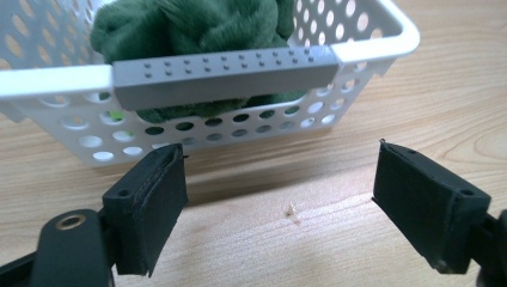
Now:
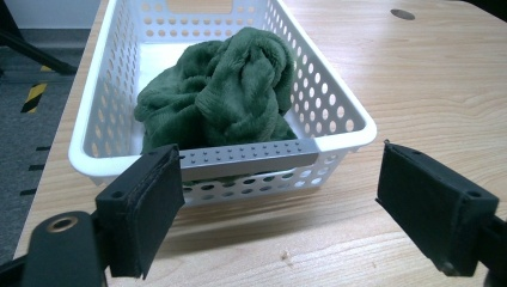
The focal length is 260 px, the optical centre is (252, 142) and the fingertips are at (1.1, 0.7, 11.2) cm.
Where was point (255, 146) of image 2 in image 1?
[244, 54]
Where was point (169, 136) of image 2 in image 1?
[126, 57]
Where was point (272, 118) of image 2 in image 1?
[268, 21]
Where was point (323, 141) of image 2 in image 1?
[344, 50]
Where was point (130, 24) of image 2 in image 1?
out of view
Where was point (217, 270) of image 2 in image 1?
[203, 232]
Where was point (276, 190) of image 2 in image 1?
[277, 132]
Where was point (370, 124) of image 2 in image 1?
[409, 29]
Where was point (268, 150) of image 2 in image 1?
[264, 59]
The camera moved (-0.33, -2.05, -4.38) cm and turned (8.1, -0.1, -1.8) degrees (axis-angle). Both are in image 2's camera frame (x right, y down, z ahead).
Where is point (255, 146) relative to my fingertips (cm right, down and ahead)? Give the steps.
In image 1: (244, 54)
Lens distortion: small
With the camera's turn undone = (244, 54) rotated by (-8.1, 0.1, 1.8) degrees = (247, 93)
Disparity in y = 93 - 146 = -53 px
Pixels from centre = 93 - 142 = -49 px
Depth = (focal length * move down - pixels from centre * move ahead) / disparity = (260 * (-2.05) - (-49) * (-4.38)) / (-53) = (-533 - 214.62) / (-53) = -747.62 / (-53) = 14.1 cm
Right of the camera = (x - centre x) * depth / focal length = (255 - 252) * 14.1 / 260 = 0.2 cm
Down from the camera = (y - centre y) * depth / focal length = (146 - 142) * 14.1 / 260 = 0.2 cm
Offset = (right, down, depth) - fingertips = (0.2, 0.2, 14.1) - (1.1, 0.7, 11.2) = (-0.9, -0.5, 2.9) cm
Is that point where the fingertips would close? no
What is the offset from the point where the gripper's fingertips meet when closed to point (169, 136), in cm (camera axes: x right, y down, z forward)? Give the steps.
In image 1: (126, 57)
Lens distortion: small
With the camera's turn undone = (126, 57) rotated by (-8.1, 0.1, 1.8) degrees = (133, 92)
Disparity in y = 92 - 136 = -44 px
Pixels from centre = 92 - 142 = -50 px
Depth = (focal length * move down - pixels from centre * move ahead) / disparity = (260 * (-2.05) - (-50) * (-4.38)) / (-44) = (-533 - 219) / (-44) = -752 / (-44) = 17.1 cm
Right of the camera = (x - centre x) * depth / focal length = (169 - 252) * 17.1 / 260 = -5.5 cm
Down from the camera = (y - centre y) * depth / focal length = (136 - 142) * 17.1 / 260 = -0.4 cm
Offset = (right, down, depth) - fingertips = (-5.5, -0.4, 17.1) - (1.1, 0.7, 11.2) = (-6.6, -1.1, 5.9) cm
Is that point where the fingertips would close? no
